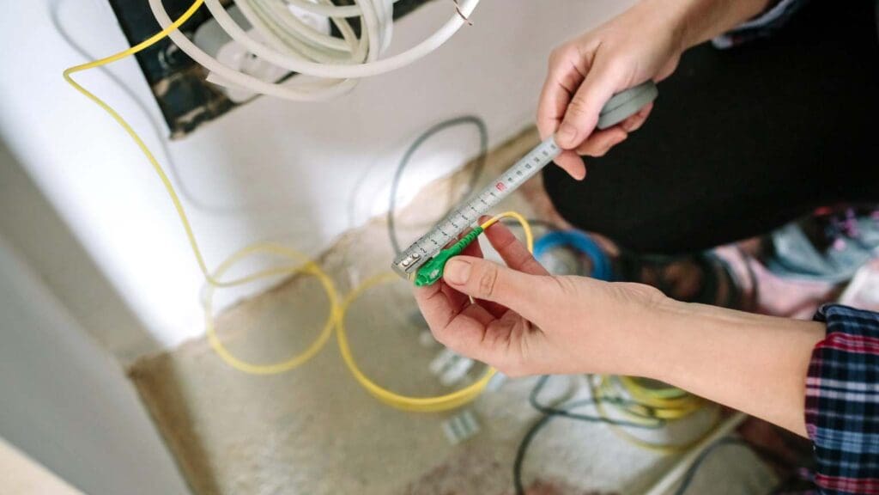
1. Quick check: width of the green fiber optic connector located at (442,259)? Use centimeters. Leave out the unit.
0.9
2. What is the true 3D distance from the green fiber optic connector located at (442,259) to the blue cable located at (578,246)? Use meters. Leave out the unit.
0.374
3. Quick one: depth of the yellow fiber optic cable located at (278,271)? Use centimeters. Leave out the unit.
90.4
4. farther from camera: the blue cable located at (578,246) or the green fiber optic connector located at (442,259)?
blue cable
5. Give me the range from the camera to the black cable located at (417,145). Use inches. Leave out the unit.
35.0
